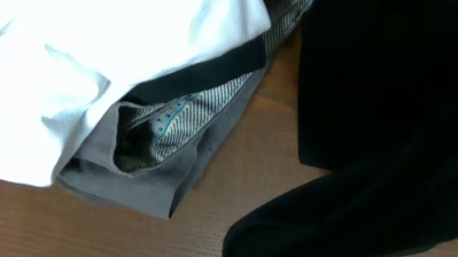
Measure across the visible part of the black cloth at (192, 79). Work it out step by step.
Actual span: about 7.8 cm
Edges: (134, 102), (264, 51)
Apparent span = sqrt((264 - 134)^2 + (102 - 51)^2) = 140 px
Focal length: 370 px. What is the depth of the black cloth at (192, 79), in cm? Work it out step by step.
Distance from the camera = focal length * actual span / apparent span = 370 * 7.8 / 140 = 20.6 cm
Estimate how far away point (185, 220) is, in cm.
29.3
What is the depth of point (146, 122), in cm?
22.7
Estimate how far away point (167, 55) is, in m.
0.182
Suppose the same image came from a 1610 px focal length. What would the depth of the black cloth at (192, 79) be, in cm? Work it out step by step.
Distance from the camera = focal length * actual span / apparent span = 1610 * 7.8 / 140 = 89.7 cm
